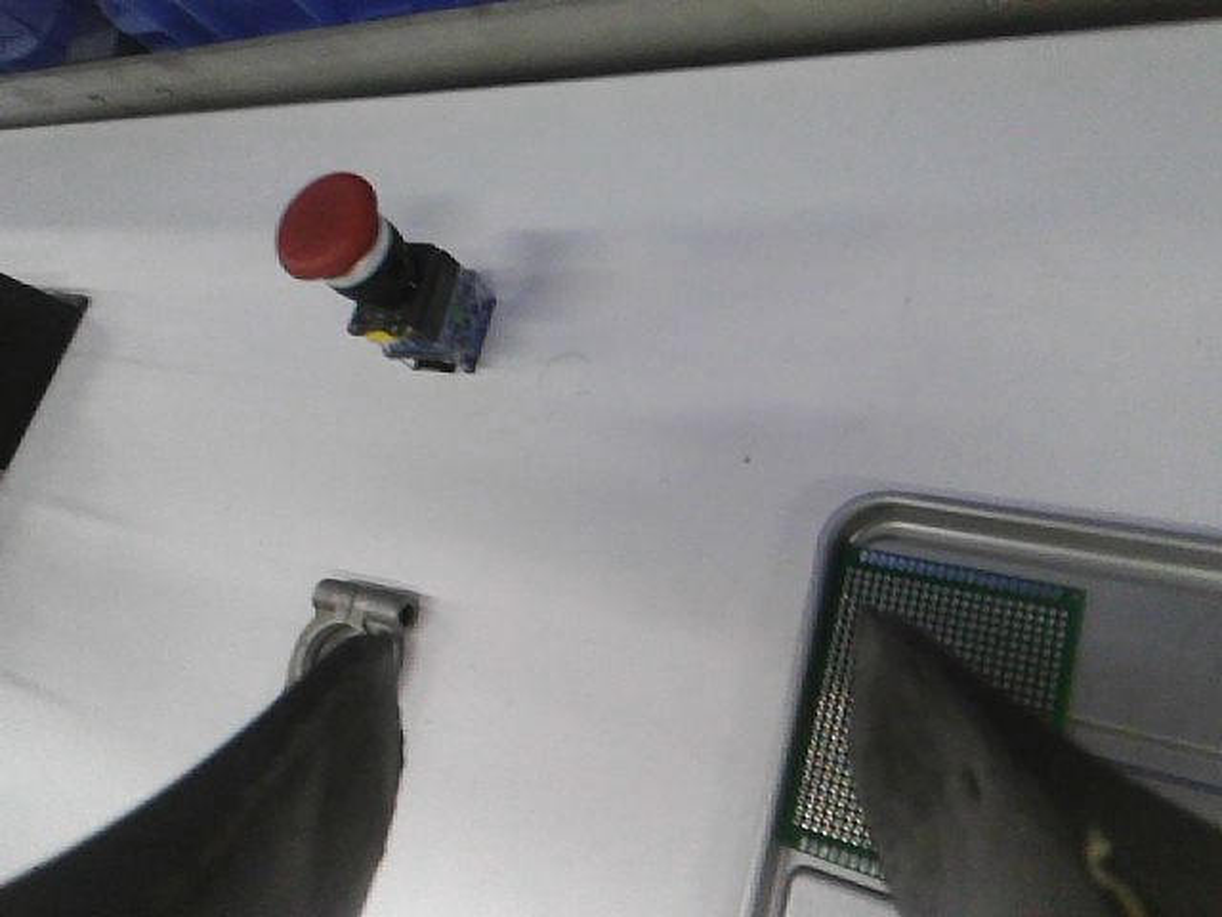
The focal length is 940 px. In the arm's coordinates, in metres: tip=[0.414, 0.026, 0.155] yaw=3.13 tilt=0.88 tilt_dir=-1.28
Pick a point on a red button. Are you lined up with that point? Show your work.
Red button: pixel (329, 224)
Where the gripper would land, going straight down: (829, 803)
Error right in the picture: about -0.122 m
Error up in the picture: about 0.169 m
Picture right, in the arm's axes = (cos(yaw), sin(yaw)) = (cos(3.13), sin(3.13)) = (-1.000, 0.012)
Picture up, in the arm's axes = (-sin(yaw), cos(yaw)) = (-0.012, -1.000)
Move = error right * picture right + error up * picture up = -0.122 * (-1.000, 0.012) + 0.169 * (-0.012, -1.000) = (0.120, -0.170) m
New position = tip + move = (0.414, 0.026) + (0.120, -0.170) = (0.534, -0.144) m
Distance to move = sqrt(0.120^2 + (-0.170)^2) = 0.208 m
Lined up (within 0.02 m)? 0.208 >= 0.02, so no
